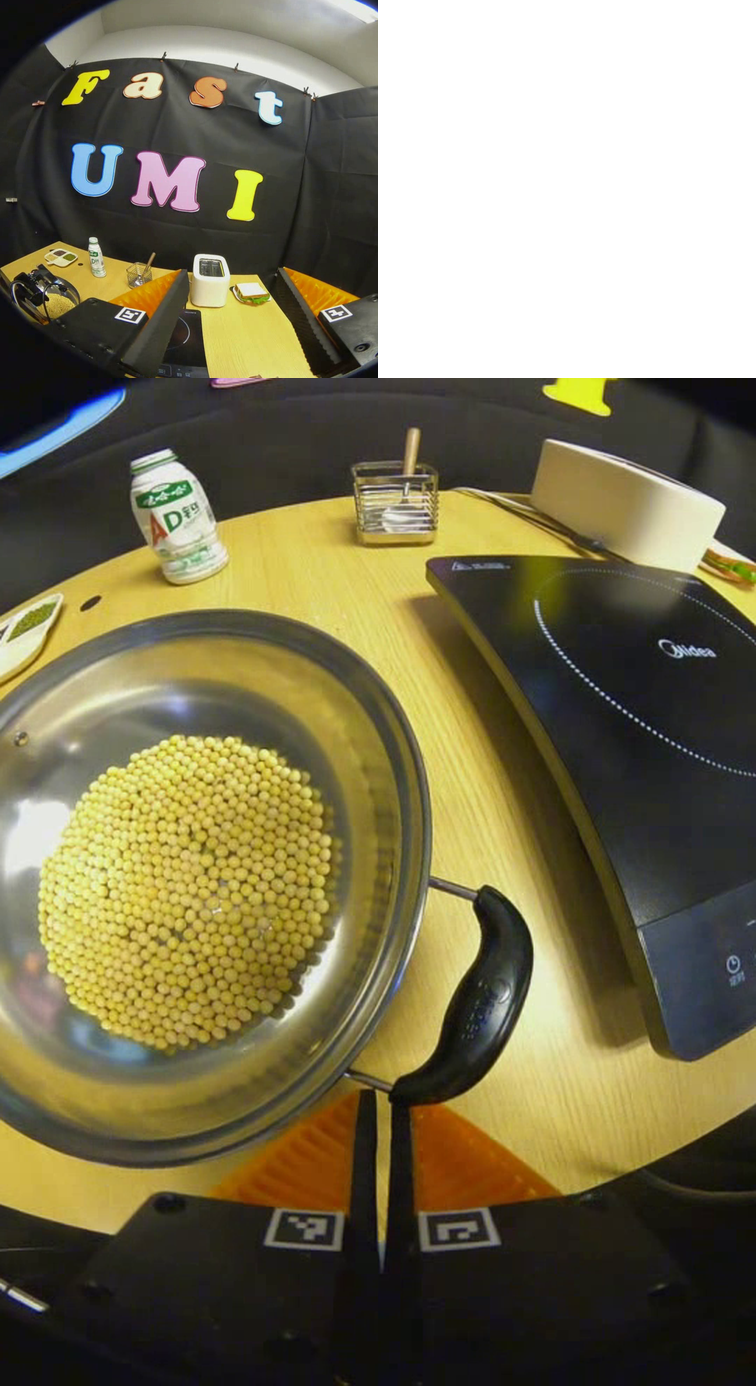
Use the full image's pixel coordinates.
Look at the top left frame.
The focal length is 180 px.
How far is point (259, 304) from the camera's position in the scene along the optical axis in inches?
19.73

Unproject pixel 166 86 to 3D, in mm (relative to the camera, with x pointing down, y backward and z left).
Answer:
(-706, -938, 183)

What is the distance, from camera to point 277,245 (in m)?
0.968

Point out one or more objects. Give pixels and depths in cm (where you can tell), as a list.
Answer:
- sandwich [251,291]: 53.7 cm
- cooktop [187,338]
- toaster [209,278]: 50.2 cm
- pot [53,303]

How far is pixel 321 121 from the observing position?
90.5cm

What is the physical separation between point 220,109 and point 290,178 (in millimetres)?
645

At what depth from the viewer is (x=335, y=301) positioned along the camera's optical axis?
59 millimetres

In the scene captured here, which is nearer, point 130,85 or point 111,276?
point 111,276

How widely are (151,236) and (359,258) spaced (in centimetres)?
108.6

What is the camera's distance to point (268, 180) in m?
0.962

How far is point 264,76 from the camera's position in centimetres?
103.7

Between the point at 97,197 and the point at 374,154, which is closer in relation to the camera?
the point at 374,154

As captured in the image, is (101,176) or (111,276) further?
(101,176)

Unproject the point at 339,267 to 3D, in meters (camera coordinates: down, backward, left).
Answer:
(0.460, -0.573, -0.717)

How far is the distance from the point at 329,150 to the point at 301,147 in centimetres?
20.1

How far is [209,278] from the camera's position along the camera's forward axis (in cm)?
50.4

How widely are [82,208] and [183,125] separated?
31.40 inches

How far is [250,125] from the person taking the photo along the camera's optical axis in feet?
3.143
